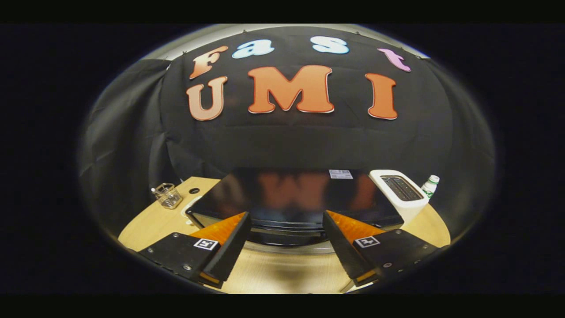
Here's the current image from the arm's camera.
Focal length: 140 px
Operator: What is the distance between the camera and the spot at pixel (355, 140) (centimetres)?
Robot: 55.2
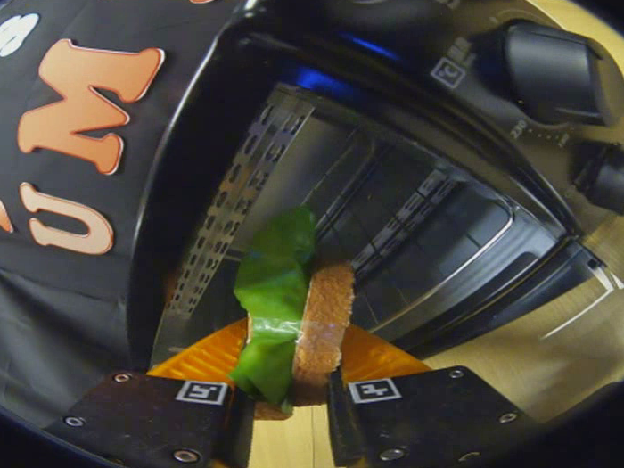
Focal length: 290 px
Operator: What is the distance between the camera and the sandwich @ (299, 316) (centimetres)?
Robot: 9.5
